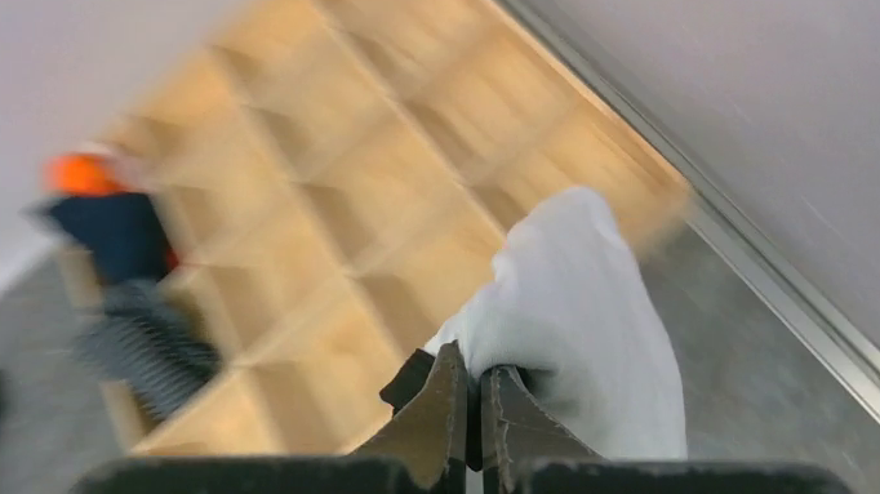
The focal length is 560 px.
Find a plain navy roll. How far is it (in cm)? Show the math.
Position in the image: (111, 222)
Endpoints: (103, 196), (109, 283)
Span in the image = sqrt((109 - 103)^2 + (283 - 196)^2) = 87 px
Actual span ≈ 7.5 cm
Depth = focal length * actual span / span in the image = 560 * 7.5 / 87 = 48.3 cm
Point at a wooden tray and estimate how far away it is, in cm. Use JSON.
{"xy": [374, 123], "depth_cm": 44.9}
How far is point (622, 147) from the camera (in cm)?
37.2
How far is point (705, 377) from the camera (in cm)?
35.9
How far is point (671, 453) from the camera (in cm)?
14.4
